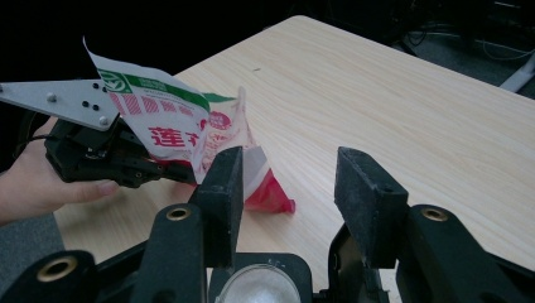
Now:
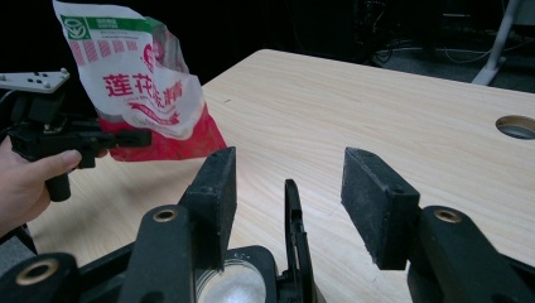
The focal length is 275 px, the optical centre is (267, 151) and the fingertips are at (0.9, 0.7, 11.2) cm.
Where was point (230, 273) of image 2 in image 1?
[257, 274]
